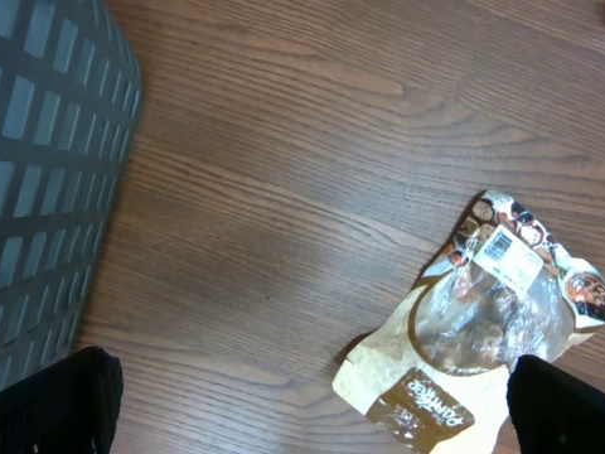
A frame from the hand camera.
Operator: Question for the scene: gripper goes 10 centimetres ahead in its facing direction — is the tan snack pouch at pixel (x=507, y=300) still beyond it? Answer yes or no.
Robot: yes
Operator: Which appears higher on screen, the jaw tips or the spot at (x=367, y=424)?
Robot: the jaw tips
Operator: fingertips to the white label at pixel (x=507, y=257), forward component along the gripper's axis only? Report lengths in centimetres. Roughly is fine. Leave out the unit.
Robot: 23
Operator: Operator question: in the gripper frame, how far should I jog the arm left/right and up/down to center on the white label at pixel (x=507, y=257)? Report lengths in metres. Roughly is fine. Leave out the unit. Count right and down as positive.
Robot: [0.17, 0.10]
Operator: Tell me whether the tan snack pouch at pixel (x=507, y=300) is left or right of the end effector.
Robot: right
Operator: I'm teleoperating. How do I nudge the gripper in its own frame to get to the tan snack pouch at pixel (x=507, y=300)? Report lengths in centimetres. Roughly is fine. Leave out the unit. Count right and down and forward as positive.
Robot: [17, 13, 21]
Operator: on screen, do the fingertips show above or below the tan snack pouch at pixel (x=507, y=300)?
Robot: below
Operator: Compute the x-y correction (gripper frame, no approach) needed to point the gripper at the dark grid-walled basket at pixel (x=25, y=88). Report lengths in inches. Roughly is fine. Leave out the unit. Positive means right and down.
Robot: [-5, -2]
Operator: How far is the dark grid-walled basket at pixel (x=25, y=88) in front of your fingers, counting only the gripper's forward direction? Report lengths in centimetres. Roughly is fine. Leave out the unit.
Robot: 12
